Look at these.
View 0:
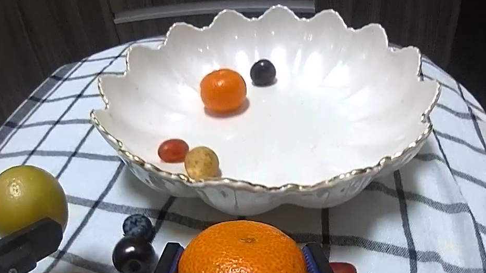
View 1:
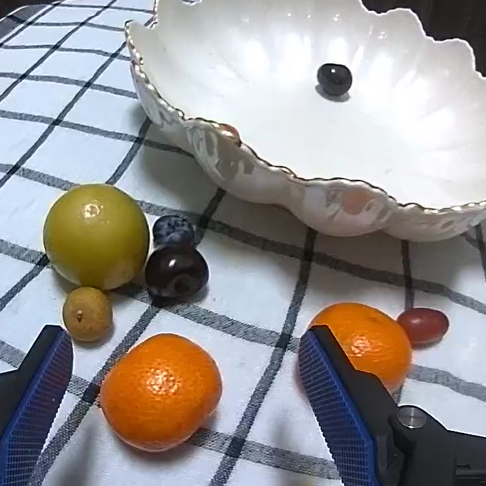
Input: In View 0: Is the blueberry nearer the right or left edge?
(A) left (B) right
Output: A
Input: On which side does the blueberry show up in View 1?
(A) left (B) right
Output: A
